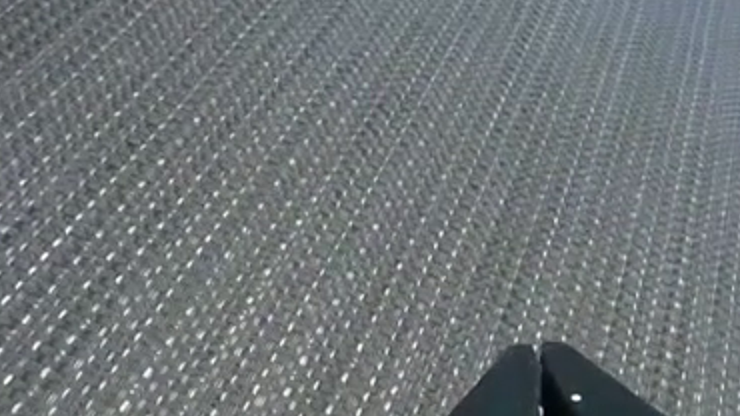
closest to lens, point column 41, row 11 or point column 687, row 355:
Point column 687, row 355
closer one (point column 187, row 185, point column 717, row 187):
Point column 187, row 185
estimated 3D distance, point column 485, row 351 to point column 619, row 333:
5.2 centimetres
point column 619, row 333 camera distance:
21.5 centimetres
